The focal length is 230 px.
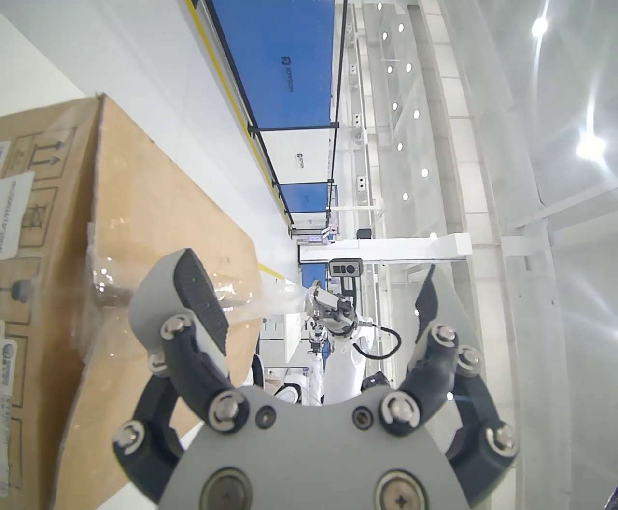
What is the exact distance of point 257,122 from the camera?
286.7 centimetres

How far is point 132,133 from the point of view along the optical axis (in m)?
0.149

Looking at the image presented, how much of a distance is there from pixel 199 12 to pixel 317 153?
208.0 cm

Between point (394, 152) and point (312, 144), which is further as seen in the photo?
point (394, 152)

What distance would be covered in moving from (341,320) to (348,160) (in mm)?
8796

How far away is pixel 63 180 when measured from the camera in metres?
0.113

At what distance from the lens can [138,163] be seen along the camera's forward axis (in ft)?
0.502

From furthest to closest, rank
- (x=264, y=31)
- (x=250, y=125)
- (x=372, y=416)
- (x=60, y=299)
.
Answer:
(x=250, y=125) > (x=264, y=31) > (x=60, y=299) > (x=372, y=416)

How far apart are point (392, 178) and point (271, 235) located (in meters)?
6.204

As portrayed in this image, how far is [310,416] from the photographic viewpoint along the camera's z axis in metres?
0.060

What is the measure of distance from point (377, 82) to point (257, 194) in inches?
329.63

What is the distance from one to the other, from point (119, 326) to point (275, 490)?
13.7 centimetres

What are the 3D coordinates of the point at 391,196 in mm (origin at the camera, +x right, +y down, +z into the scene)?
(2827, -2174, 8503)

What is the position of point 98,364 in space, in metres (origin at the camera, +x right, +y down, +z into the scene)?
(-0.120, 0.061, 0.120)

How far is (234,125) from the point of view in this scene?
2.457 metres

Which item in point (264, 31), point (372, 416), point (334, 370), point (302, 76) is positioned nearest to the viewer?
point (372, 416)

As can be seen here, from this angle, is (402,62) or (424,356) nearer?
(424,356)

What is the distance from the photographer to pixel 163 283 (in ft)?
0.250

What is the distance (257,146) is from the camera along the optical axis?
10.792ft

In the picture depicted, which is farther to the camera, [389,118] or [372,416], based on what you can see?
[389,118]

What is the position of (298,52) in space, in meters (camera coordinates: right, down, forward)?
(-0.152, -1.851, 2.022)

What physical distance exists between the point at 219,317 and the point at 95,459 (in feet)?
0.387

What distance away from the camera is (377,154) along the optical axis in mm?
8612
